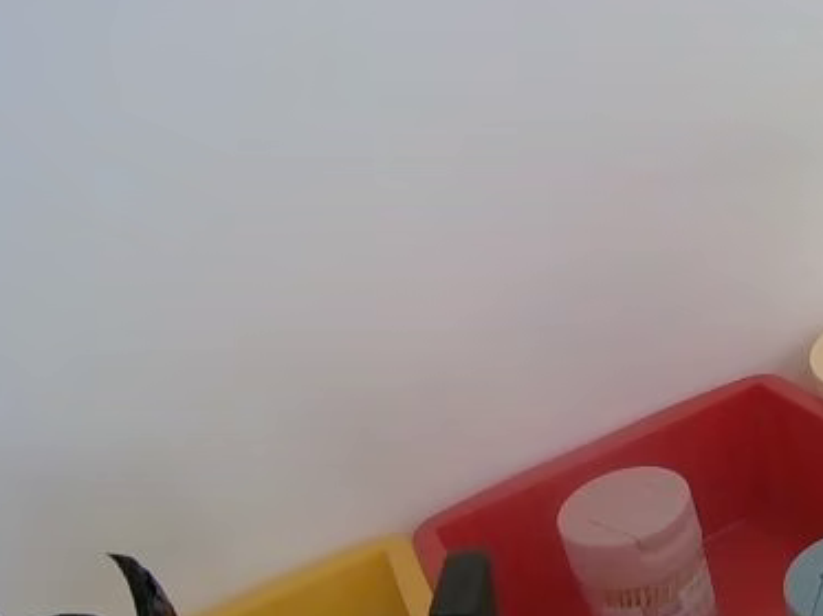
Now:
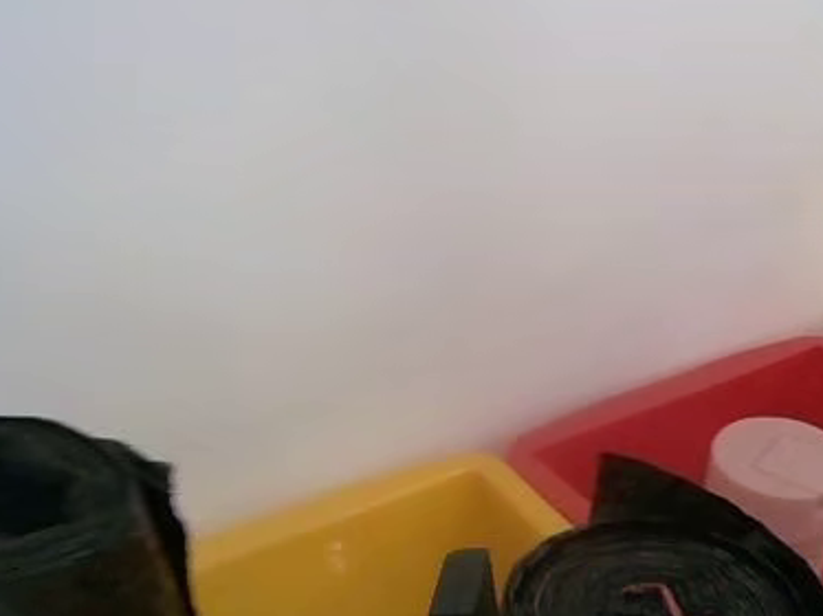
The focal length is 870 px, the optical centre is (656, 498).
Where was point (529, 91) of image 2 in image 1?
[338, 230]
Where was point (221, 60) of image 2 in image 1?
[57, 276]
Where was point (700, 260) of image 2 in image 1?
[586, 329]
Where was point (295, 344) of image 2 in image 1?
[182, 470]
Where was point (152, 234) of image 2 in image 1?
[40, 409]
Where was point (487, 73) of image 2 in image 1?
[291, 227]
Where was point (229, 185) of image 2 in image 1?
[91, 363]
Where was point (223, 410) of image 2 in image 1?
[135, 529]
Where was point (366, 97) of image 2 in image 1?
[186, 273]
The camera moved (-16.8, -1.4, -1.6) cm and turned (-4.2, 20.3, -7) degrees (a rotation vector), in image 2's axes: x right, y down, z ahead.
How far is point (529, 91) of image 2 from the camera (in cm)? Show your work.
In image 1: (338, 230)
Lens distortion: small
Without the rotation = (338, 230) rotated by (4.2, -20.3, 7) degrees = (-48, 18)
Disparity in x = -48 - 529 = -577 px
Pixels from centre = -48 - 656 = -704 px
Depth = (focal length × move right - pixels from centre × move ahead) / disparity = (870 × (-16.8) - (-704) × (-1.6)) / (-577) = (-14616 - 1126.4) / (-577) = -15742.4 / (-577) = 27.3 cm
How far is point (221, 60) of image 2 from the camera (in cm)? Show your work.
In image 1: (57, 276)
Lens distortion: too large to triangulate
Estimated depth ≈ 21.1 cm
